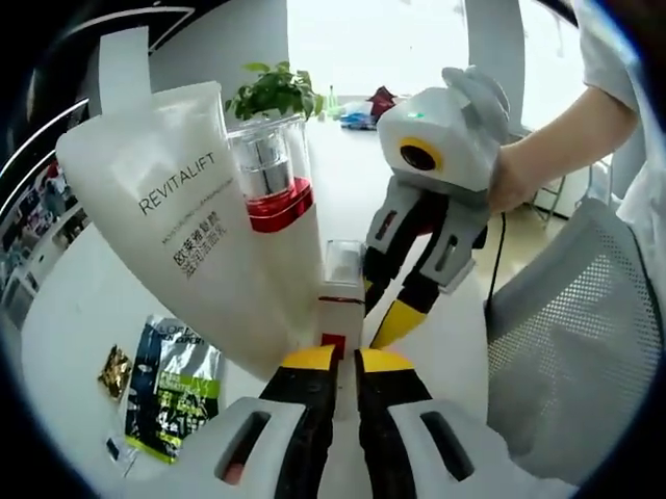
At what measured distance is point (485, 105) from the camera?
0.081 m

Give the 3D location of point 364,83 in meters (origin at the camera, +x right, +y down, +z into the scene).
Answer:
(0.272, -1.680, 1.763)

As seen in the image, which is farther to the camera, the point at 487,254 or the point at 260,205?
the point at 487,254

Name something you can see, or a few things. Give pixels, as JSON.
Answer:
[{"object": "small gold packet", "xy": [116, 370]}, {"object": "round white table", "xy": [62, 312]}]

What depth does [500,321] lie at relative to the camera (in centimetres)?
17.2

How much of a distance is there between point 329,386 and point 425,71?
96.21 inches

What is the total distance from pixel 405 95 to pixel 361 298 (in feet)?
7.727

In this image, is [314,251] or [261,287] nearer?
[261,287]

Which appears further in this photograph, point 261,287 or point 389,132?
point 389,132

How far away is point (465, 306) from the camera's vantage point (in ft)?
0.638

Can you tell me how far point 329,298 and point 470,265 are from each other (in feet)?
0.307

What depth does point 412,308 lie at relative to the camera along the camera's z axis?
0.447ft

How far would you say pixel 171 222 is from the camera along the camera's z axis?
1.82 inches

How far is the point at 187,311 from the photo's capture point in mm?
56

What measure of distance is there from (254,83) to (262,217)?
2.831 ft

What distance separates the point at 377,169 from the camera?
1.528 ft

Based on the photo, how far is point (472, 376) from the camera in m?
0.139

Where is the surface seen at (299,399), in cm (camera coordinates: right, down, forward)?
(-1.3, 5.2, 6.3)
